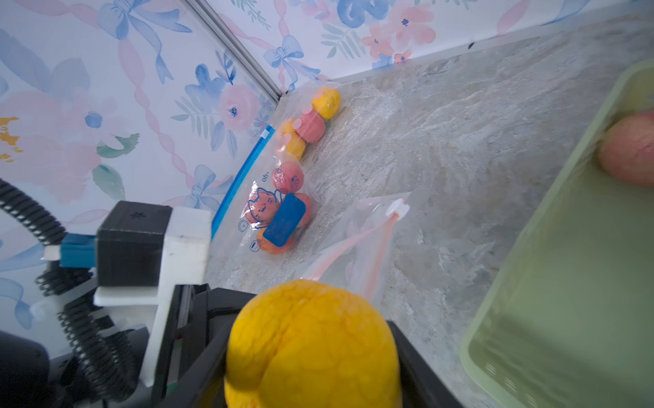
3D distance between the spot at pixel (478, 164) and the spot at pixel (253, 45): 64.1 cm
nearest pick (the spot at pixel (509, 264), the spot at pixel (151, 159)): the spot at pixel (509, 264)
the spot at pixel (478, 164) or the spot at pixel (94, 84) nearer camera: the spot at pixel (478, 164)
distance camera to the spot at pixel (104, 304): 10.9 cm
